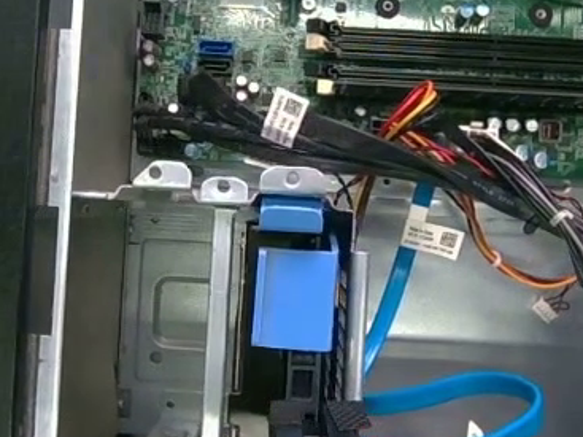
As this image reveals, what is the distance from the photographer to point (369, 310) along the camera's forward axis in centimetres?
32.1

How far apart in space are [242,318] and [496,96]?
0.17 metres

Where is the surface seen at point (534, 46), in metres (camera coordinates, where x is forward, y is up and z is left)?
(0.298, 0.082, -0.115)

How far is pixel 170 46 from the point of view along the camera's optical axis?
11.91 inches

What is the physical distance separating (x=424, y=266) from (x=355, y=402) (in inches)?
6.78

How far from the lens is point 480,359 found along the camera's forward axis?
32.5cm

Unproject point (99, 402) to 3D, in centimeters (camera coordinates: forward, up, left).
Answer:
(26.8, -7.8, 8.1)

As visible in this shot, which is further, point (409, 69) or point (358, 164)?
point (409, 69)

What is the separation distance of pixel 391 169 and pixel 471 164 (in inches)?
1.40

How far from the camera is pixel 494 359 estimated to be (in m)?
0.33

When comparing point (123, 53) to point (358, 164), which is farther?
point (123, 53)

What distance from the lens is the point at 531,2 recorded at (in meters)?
0.30

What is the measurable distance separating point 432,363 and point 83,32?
0.791 ft

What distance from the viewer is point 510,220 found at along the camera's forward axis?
0.32 meters

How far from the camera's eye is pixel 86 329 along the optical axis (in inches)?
9.63

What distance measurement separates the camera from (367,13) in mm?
304

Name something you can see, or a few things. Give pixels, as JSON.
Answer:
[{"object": "blue flat cable", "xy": [528, 415]}]

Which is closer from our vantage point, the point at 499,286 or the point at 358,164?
the point at 358,164
